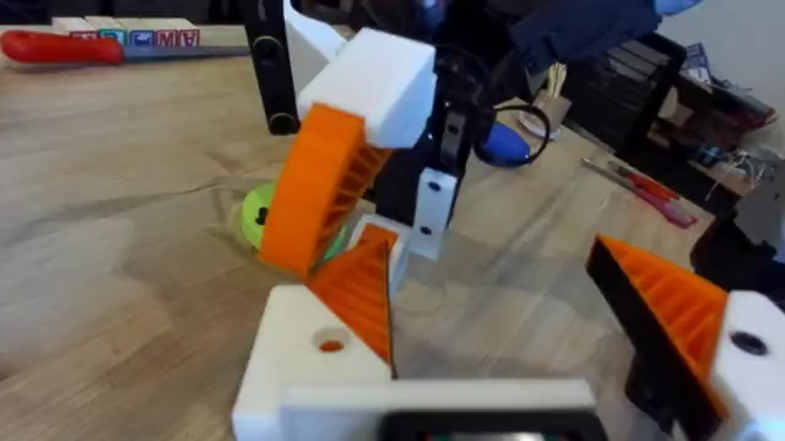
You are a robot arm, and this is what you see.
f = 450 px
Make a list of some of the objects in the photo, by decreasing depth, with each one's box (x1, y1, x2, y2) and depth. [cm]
red handled screwdriver: [581, 158, 698, 228], 72.2 cm
blue oval object: [483, 123, 530, 163], 63.7 cm
red handled screwdriver: [0, 31, 249, 65], 41.6 cm
green round object: [242, 181, 346, 258], 37.5 cm

